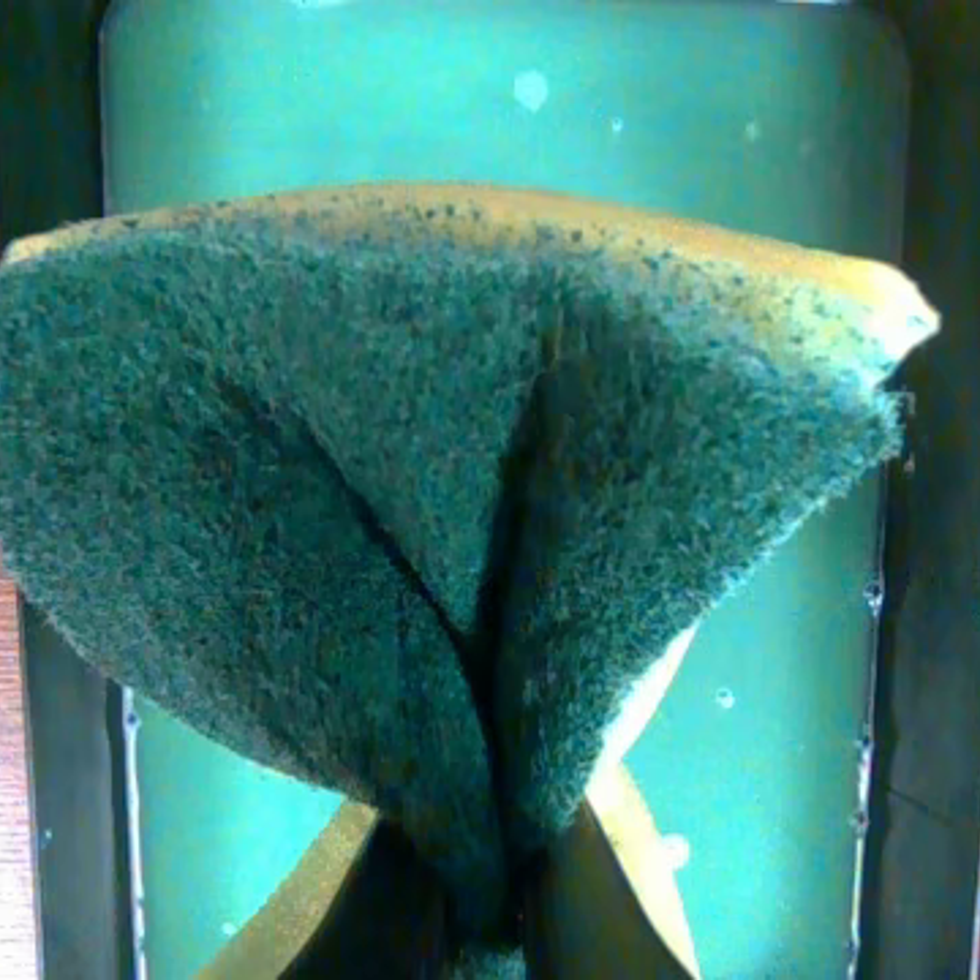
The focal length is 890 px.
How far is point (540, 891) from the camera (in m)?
0.065
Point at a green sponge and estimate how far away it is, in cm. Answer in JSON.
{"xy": [404, 434], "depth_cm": 6.6}
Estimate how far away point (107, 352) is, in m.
0.065
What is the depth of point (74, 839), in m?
0.173
